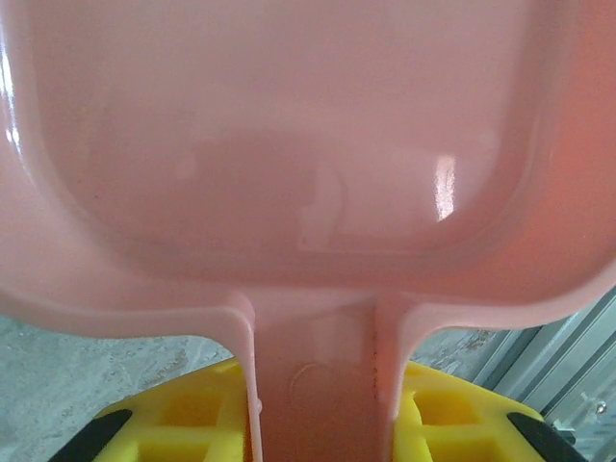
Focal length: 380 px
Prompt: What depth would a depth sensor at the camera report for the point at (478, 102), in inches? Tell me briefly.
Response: 3.7 inches.

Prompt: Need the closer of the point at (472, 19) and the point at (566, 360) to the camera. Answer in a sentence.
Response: The point at (472, 19) is closer to the camera.

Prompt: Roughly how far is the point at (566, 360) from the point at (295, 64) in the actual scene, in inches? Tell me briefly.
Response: Around 9.9 inches, point to point.

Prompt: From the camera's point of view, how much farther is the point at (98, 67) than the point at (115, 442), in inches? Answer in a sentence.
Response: It's 1.1 inches deeper.

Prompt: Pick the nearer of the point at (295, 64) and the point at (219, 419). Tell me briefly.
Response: the point at (219, 419)

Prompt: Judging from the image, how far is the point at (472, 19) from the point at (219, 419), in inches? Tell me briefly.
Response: Estimated: 4.0 inches.

